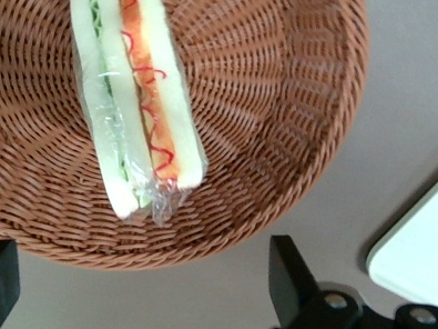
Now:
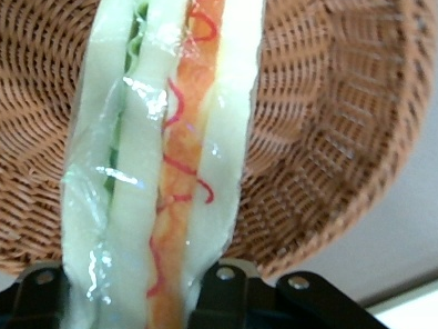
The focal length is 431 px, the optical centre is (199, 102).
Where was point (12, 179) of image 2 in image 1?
[68, 192]
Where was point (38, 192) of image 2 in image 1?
[93, 196]
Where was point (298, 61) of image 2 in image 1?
[257, 11]
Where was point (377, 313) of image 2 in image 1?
[418, 212]
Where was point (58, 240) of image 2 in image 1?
[122, 229]
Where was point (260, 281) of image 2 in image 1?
on the gripper
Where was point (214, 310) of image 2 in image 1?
on the gripper
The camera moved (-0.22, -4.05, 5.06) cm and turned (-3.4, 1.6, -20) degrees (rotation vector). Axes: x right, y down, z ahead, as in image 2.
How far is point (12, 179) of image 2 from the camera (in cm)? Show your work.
In image 1: (68, 192)
Lens distortion: small
With the camera's turn undone = (68, 192) rotated by (3.4, -1.6, 20) degrees = (37, 115)
Disparity in y = 115 - 179 = -64 px
Pixels from centre = 115 - 102 = 13 px
Depth = (focal length · move down - pixels from centre · move ahead) / disparity = (431 · (-4.05) - 13 · 5.06) / (-64) = (-1745.55 - 65.78) / (-64) = -1811.33 / (-64) = 28.3 cm
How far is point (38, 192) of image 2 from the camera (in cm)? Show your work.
In image 1: (93, 196)
Lens distortion: small
With the camera's turn undone = (93, 196) rotated by (3.4, -1.6, 20) degrees = (60, 127)
Disparity in y = 127 - 192 = -65 px
Pixels from centre = 127 - 102 = 25 px
Depth = (focal length · move down - pixels from centre · move ahead) / disparity = (431 · (-4.05) - 25 · 5.06) / (-65) = (-1745.55 - 126.5) / (-65) = -1872.05 / (-65) = 28.8 cm
